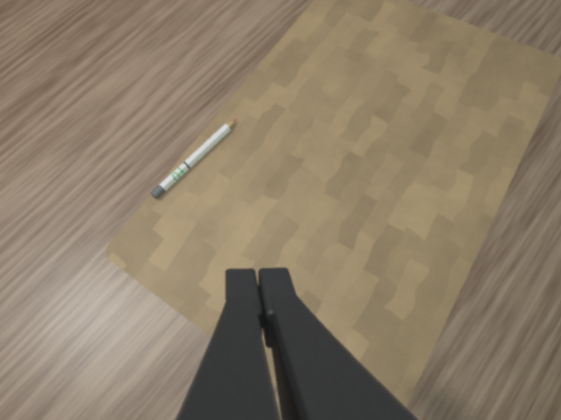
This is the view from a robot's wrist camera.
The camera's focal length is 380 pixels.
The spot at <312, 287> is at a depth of 30.9 cm.
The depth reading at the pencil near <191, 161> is 33.5 cm.
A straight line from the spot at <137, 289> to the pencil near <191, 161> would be 12.1 cm long.
